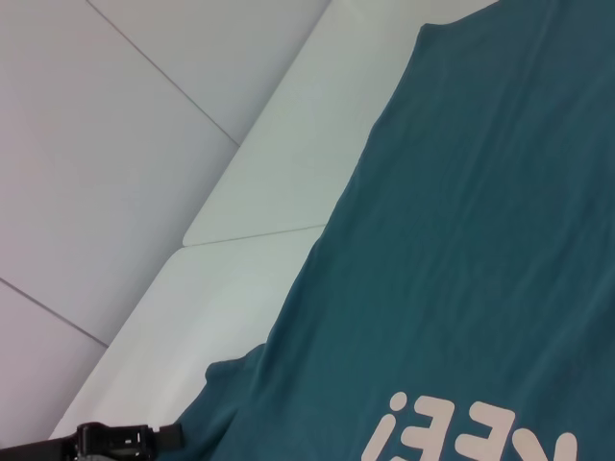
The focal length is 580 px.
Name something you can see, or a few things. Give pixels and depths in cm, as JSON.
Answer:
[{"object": "table", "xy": [259, 279], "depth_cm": 61.8}]

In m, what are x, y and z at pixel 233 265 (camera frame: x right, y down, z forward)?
(-0.093, 0.038, 0.684)

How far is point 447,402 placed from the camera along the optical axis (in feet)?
1.160

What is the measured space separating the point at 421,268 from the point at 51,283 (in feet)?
1.815

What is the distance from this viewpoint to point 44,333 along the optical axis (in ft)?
2.573

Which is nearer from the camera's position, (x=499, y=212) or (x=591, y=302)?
(x=591, y=302)

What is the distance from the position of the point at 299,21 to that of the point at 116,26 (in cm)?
35.9

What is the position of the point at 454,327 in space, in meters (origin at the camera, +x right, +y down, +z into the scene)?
(0.094, 0.063, 0.387)

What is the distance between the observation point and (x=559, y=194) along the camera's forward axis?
398mm

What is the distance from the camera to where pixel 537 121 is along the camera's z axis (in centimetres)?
46.4

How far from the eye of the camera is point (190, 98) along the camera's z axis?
0.919 meters

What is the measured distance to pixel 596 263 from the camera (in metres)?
0.344

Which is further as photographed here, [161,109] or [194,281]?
[161,109]

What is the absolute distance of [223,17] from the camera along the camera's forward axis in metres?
0.955

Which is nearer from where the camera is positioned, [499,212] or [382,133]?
[499,212]

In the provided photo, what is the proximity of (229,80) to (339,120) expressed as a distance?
12.16 inches

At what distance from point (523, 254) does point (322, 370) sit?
0.567ft

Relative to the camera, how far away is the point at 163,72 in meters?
0.886
